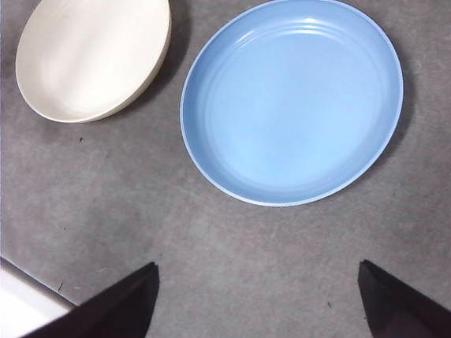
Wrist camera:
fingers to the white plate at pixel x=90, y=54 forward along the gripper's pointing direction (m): 0.34
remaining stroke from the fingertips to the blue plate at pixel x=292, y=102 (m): 0.24
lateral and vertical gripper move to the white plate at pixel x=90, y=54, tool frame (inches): left by 8, then up by 3
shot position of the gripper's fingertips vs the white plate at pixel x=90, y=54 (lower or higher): lower
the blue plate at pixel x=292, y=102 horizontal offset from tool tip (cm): right by 3
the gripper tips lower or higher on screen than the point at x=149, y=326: higher
